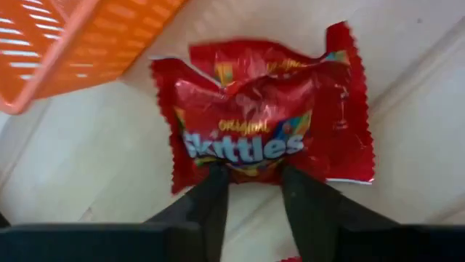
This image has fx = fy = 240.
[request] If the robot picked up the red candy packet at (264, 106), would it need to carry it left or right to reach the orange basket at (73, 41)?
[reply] left
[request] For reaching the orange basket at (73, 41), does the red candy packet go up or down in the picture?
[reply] up
